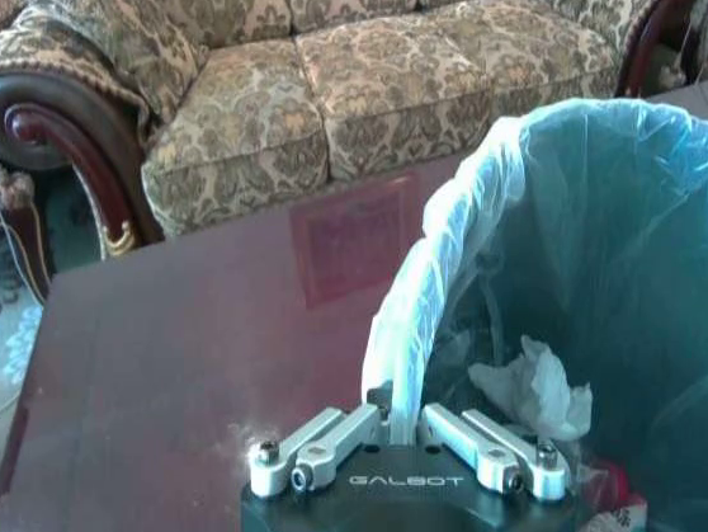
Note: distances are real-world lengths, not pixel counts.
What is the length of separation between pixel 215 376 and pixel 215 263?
0.692 feet

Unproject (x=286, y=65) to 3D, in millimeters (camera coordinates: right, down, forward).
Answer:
(-231, -520, 1431)

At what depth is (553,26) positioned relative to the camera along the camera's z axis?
1.49 metres

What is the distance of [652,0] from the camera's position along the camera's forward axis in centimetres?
132.2

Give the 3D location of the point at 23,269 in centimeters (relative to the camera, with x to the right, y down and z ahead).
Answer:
(-102.4, 0.9, 132.2)

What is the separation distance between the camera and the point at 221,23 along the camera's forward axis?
153.5 cm

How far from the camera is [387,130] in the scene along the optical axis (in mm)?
1260

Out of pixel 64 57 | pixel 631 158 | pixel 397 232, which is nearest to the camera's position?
pixel 631 158

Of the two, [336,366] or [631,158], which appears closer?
[631,158]

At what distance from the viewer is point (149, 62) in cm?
119.8

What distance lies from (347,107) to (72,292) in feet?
2.58

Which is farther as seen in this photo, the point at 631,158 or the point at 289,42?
the point at 289,42

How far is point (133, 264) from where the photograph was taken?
0.81m

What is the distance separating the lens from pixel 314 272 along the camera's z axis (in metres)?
0.76

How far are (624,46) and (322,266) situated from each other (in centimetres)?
130.8

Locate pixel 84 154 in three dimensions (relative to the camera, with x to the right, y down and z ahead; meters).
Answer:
(-0.710, -0.222, 1.115)

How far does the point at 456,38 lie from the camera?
1.53 m

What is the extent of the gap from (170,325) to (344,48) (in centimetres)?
104.8

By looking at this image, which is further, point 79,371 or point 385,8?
point 385,8

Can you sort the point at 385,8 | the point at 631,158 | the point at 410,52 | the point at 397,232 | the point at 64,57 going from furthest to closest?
the point at 385,8 > the point at 410,52 > the point at 64,57 > the point at 397,232 > the point at 631,158

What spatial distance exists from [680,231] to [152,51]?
4.343 feet

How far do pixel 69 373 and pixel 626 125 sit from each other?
0.78 metres

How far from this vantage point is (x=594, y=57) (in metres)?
1.38
